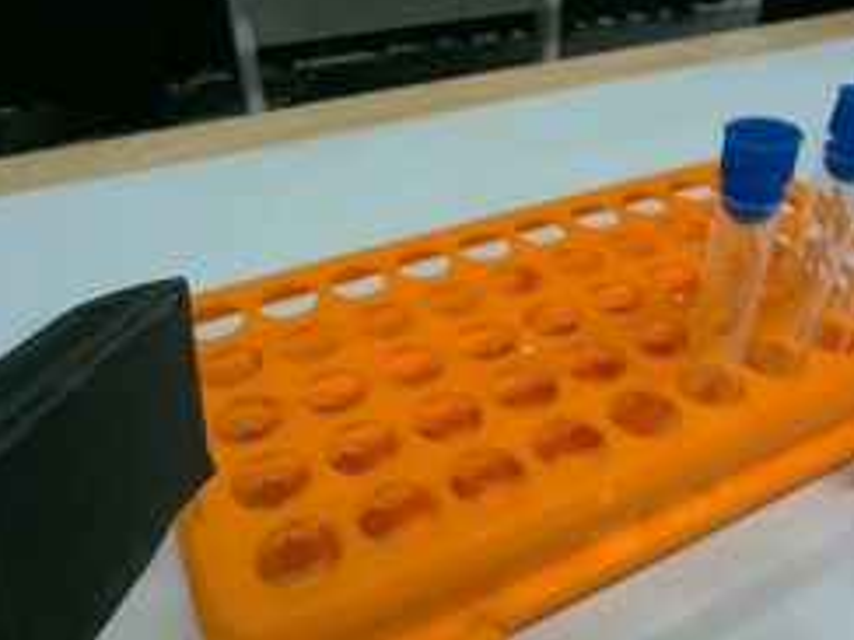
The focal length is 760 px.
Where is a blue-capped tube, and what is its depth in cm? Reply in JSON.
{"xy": [761, 138], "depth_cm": 16.2}
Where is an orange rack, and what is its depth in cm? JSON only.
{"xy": [470, 459], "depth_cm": 18.7}
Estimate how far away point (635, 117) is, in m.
0.467
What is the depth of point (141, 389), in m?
0.075
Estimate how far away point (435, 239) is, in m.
0.263
